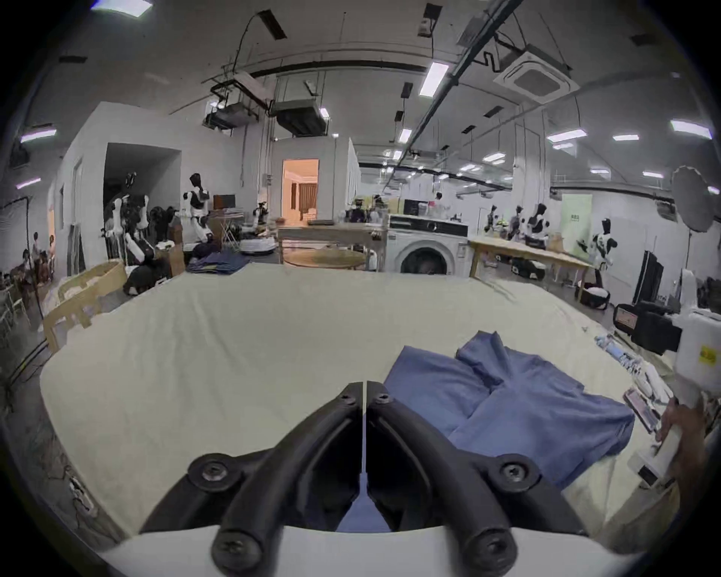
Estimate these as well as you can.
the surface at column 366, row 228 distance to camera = 152.2 centimetres.
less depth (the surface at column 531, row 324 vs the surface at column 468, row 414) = The surface at column 468, row 414.
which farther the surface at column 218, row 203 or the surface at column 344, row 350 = The surface at column 218, row 203.
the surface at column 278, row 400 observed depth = 30.0 centimetres.
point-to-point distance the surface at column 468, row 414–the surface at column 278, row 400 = 30.9 centimetres.
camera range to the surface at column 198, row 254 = 279.5 centimetres.
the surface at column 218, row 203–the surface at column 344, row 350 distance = 539.5 centimetres.
